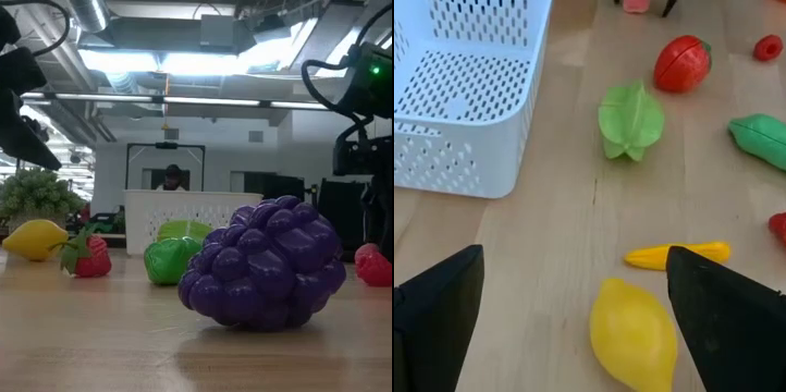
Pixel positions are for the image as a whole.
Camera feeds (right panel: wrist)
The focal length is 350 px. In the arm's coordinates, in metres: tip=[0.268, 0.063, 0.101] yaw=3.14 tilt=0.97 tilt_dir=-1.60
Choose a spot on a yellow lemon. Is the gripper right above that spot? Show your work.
Yellow lemon: pixel (634, 333)
Spot straight below the gripper: (553, 345)
Error right in the image ≈ 0.038 m
Error up in the image ≈ -0.003 m
Image right, in the arm's axes = (cos(yaw), sin(yaw)) = (cos(3.14), sin(3.14)) = (-1.000, 0.002)
Image up, in the arm's axes = (-sin(yaw), cos(yaw)) = (-0.002, -1.000)
Move = error right × image right + error up × image up = 0.038 × (-1.000, 0.002) + (-0.003) × (-0.002, -1.000) = (-0.038, 0.003) m
Target = tip + move = (0.268, 0.063) + (-0.038, 0.003) = (0.230, 0.066) m
Distance to move = √((-0.038)² + 0.003²) = 0.038 m
Lined up (within 0.02 m)? 0.038 ≥ 0.02, so no
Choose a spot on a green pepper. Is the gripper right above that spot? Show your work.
Green pepper: pixel (630, 120)
Spot straight below the gripper: (553, 345)
Error right in the image ≈ 0.056 m
Error up in the image ≈ 0.140 m
Image right, in the arm's axes = (cos(yaw), sin(yaw)) = (cos(3.14), sin(3.14)) = (-1.000, 0.002)
Image up, in the arm's axes = (-sin(yaw), cos(yaw)) = (-0.002, -1.000)
Move = error right × image right + error up × image up = 0.056 × (-1.000, 0.002) + 0.140 × (-0.002, -1.000) = (-0.056, -0.140) m
Target = tip + move = (0.268, 0.063) + (-0.056, -0.140) = (0.212, -0.077) m
Distance to move = √((-0.056)² + (-0.140)²) = 0.151 m
Lined up (within 0.02 m)? 0.151 ≥ 0.02, so no
